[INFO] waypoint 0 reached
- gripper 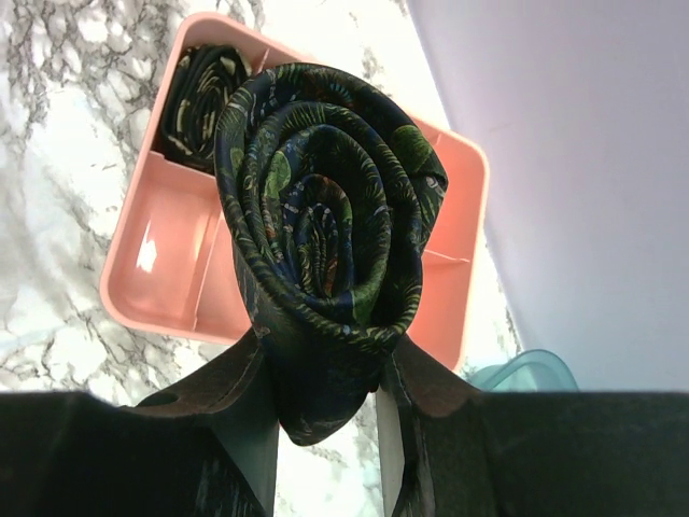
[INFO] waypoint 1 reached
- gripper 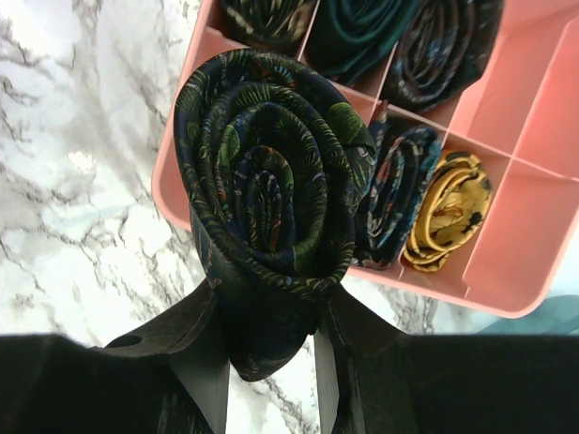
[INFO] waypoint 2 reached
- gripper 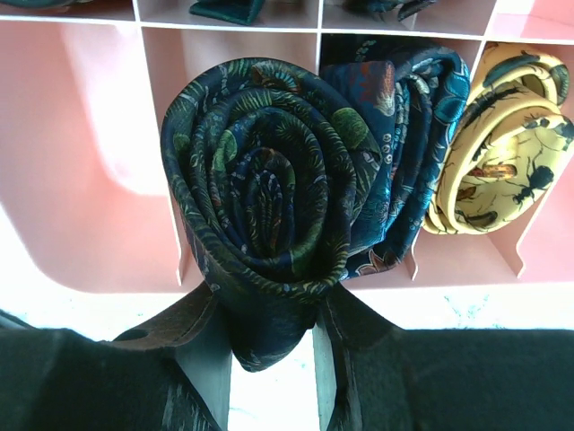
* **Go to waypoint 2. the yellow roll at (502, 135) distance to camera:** 14 cm
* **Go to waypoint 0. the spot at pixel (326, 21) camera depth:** 45 cm
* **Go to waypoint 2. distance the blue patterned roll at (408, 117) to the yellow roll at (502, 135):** 4 cm
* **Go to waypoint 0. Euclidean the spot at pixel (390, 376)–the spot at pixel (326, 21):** 46 cm
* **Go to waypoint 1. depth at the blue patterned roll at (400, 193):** 27 cm
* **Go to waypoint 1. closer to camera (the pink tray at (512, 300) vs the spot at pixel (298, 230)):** The spot at pixel (298, 230)
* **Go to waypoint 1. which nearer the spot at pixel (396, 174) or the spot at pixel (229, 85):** The spot at pixel (229, 85)
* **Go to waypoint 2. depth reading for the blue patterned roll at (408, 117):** 14 cm
